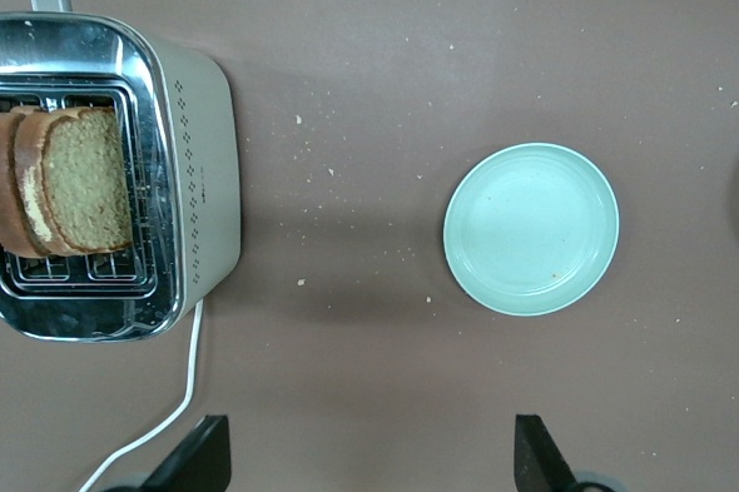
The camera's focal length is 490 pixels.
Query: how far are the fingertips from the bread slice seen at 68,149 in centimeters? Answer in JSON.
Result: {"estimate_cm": 30.4}
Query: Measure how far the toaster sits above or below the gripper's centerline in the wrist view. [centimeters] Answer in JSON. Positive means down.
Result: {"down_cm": -17.5}
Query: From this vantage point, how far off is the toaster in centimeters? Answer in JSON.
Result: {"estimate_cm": 33.7}
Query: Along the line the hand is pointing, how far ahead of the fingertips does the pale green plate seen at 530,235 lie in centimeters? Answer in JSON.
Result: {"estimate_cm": 40.4}
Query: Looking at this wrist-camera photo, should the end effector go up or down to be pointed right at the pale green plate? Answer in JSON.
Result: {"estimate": "up"}
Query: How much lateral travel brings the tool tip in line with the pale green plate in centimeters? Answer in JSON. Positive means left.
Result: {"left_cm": -15.5}
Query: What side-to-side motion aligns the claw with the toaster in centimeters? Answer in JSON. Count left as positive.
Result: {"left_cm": 22.8}
